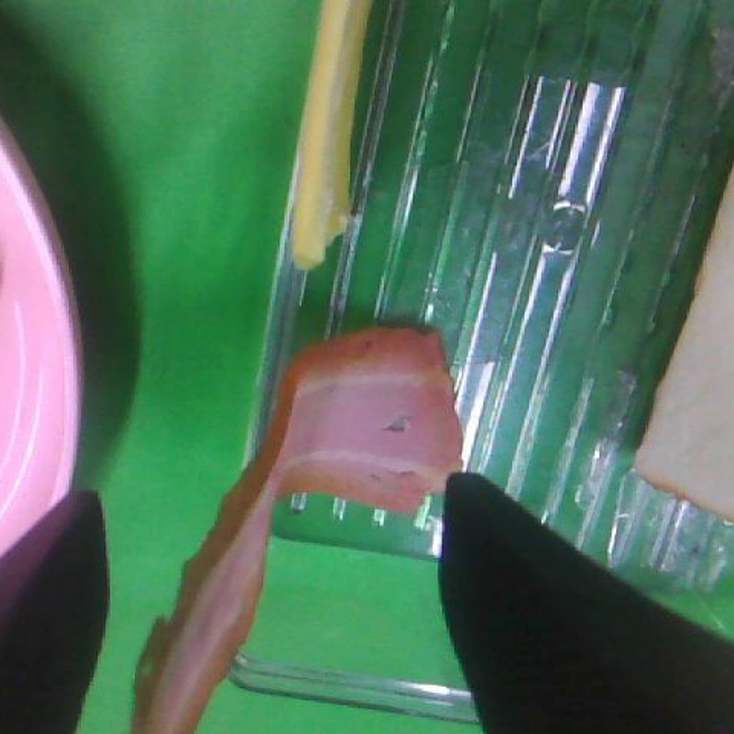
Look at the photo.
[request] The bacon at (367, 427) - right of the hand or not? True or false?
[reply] true
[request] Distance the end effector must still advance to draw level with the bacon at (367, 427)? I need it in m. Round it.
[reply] It's 0.07 meters.
